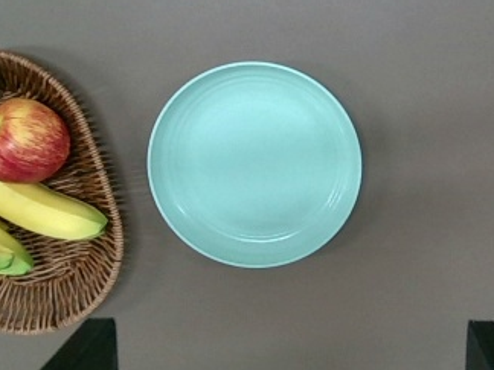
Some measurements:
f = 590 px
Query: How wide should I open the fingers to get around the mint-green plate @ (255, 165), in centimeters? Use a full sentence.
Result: To fit around the mint-green plate @ (255, 165), the fingers should spread 19.9cm.
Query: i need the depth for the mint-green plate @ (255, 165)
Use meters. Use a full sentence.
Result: The distance between the lens and the mint-green plate @ (255, 165) is 0.565m.
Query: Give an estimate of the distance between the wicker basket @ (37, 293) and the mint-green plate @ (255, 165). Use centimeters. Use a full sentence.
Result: In the real scene, the wicker basket @ (37, 293) and the mint-green plate @ (255, 165) are separated by 25.4cm, point to point.
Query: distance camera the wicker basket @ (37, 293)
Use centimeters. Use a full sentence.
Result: Seen from the camera, the wicker basket @ (37, 293) lies at a depth of 58.1cm.
